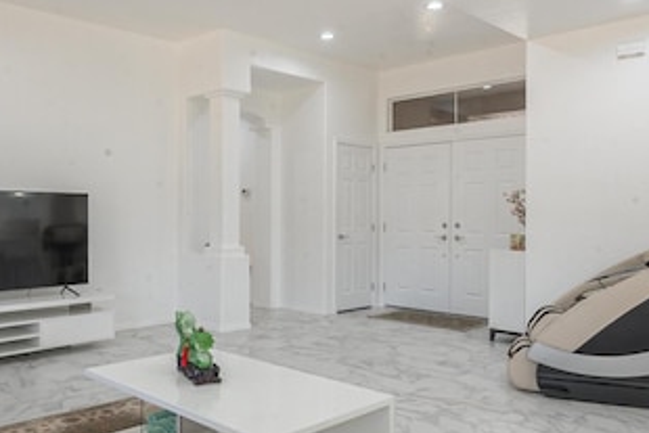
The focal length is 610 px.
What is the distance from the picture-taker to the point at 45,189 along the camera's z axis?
486 centimetres

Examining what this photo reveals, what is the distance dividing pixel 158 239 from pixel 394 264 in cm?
292

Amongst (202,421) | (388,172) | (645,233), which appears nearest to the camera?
(202,421)

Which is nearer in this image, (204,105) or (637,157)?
(637,157)

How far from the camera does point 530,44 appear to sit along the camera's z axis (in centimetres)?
518

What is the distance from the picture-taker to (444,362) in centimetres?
466

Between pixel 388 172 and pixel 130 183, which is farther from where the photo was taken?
pixel 388 172

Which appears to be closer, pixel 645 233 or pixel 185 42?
pixel 645 233

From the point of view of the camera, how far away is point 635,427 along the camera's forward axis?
3.42 meters

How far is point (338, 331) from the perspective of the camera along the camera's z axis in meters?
5.76

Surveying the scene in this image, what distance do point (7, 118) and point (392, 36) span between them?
11.5 ft

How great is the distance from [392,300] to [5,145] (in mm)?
4581

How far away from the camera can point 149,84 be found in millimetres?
5635

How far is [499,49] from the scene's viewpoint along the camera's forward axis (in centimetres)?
643

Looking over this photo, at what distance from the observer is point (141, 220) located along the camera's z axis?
5577 millimetres

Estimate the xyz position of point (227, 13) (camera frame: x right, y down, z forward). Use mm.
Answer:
(-821, -1681, 5005)

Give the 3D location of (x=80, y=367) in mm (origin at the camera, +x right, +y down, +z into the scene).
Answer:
(-1739, 1071, 4189)

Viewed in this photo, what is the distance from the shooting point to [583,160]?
196 inches

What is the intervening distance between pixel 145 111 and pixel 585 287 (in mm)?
3901

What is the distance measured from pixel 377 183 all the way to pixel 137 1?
3715 mm

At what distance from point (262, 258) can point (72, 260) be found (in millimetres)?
2751

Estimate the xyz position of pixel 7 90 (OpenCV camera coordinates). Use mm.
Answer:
(-2532, -1001, 4610)

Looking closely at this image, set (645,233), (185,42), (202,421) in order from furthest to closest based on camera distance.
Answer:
1. (185,42)
2. (645,233)
3. (202,421)
